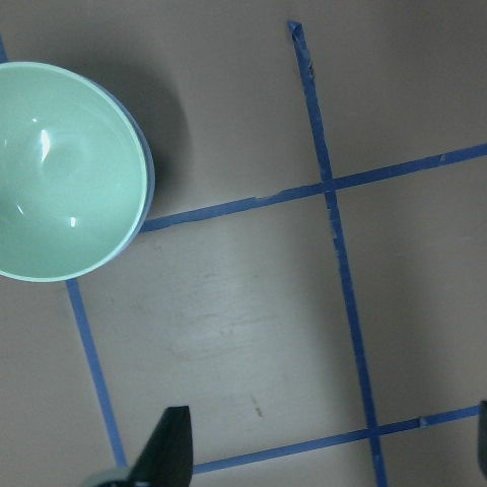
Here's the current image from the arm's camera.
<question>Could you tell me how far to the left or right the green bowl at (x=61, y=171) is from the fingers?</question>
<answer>20.7 centimeters to the left.</answer>
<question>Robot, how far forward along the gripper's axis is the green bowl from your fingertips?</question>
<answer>23.8 centimeters.</answer>
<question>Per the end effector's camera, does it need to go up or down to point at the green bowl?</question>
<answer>Up.</answer>
